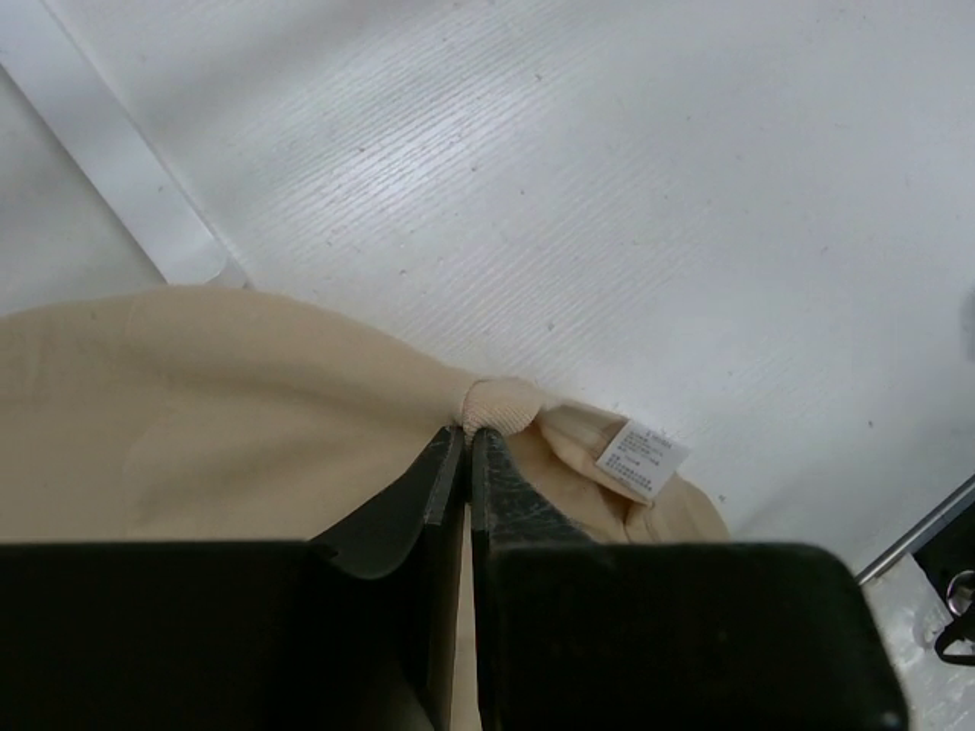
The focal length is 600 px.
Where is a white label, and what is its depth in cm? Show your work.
Pixel: (642, 457)
Endpoints: (614, 438), (669, 476)
Size in pixels = sqrt((669 - 614)^2 + (476 - 438)^2) = 67 px
Actual size: about 3.1 cm
Depth = focal length * actual size / size in pixels = 600 * 3.1 / 67 = 27.8 cm
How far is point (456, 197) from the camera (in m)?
0.31
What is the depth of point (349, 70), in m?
0.29
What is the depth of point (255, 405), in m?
0.29
